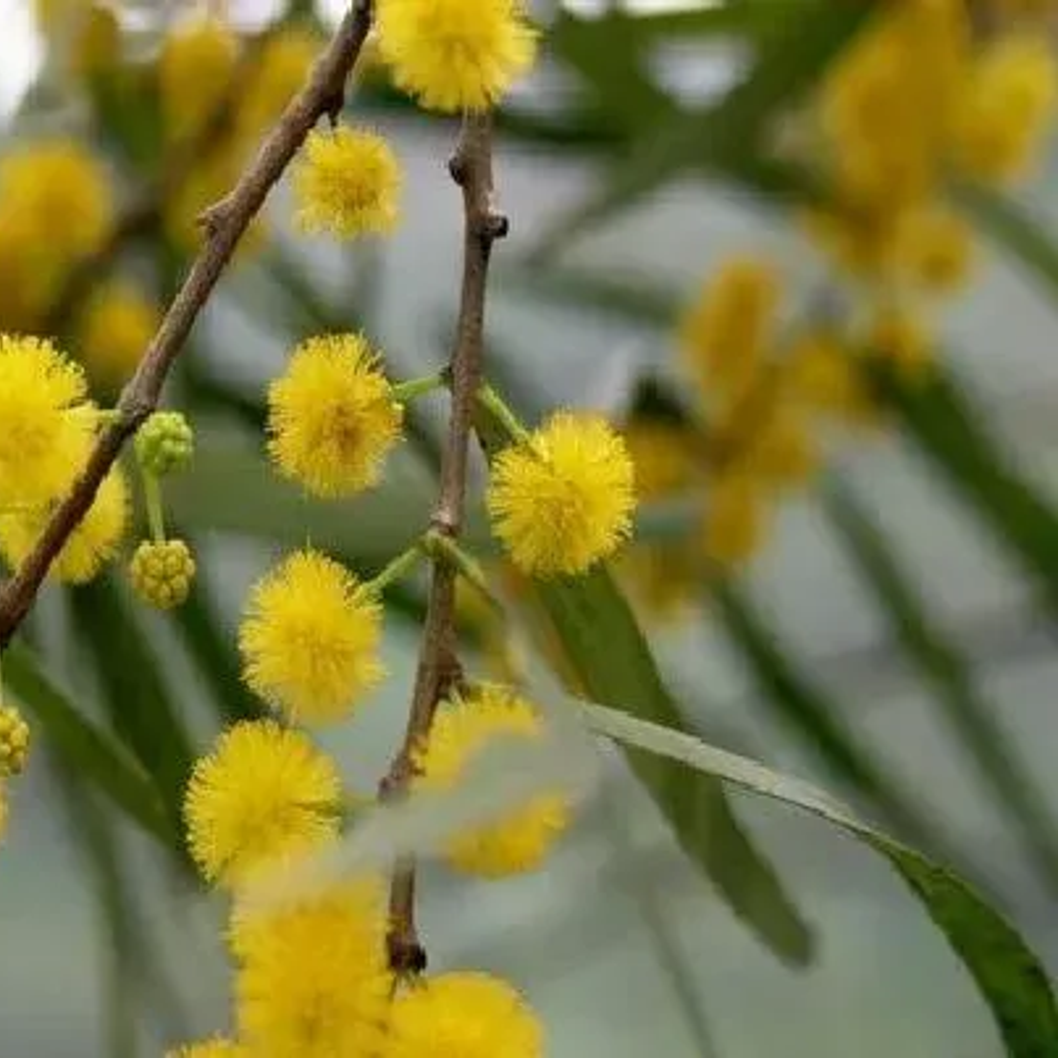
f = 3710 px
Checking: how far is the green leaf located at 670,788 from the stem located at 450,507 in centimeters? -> 3.3 cm
